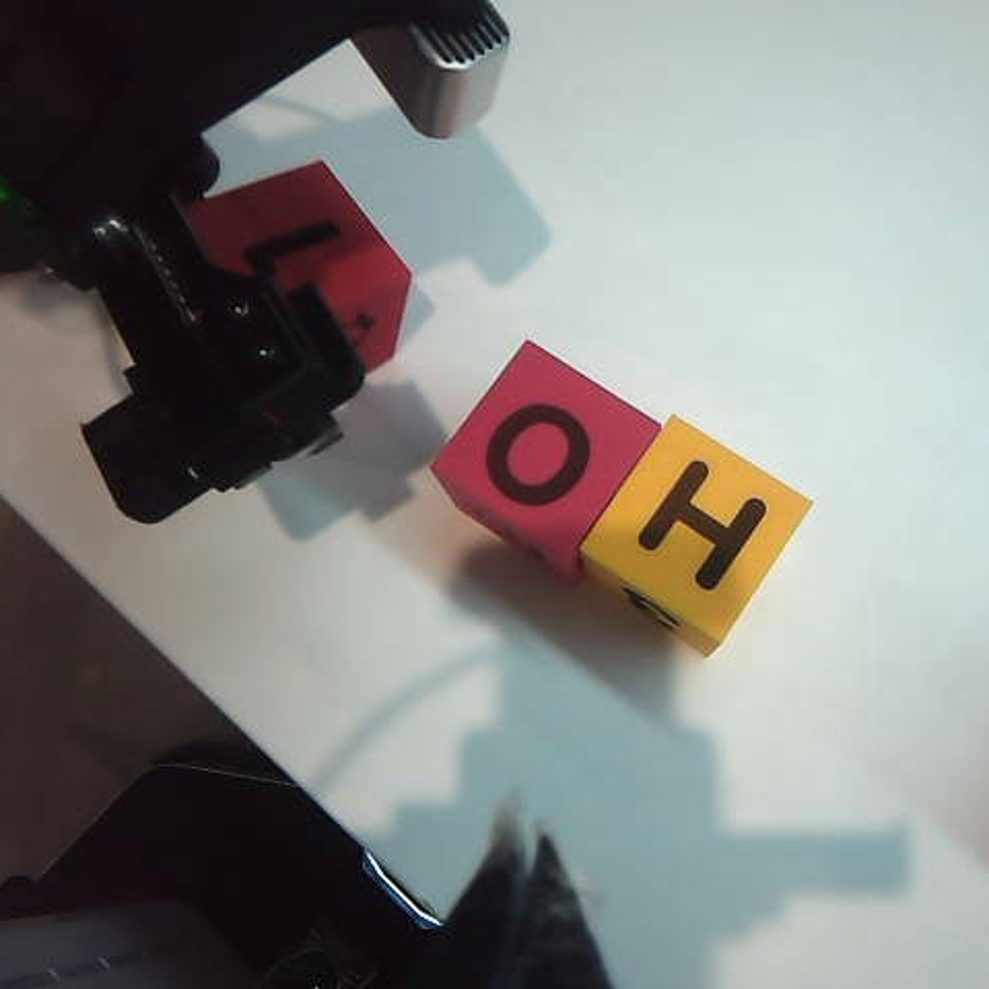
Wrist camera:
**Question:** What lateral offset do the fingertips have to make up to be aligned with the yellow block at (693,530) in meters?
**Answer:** 0.028 m right.

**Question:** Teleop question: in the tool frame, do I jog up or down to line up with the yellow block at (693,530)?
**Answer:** Down.

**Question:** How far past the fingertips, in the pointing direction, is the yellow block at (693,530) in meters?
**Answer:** 0.164 m.

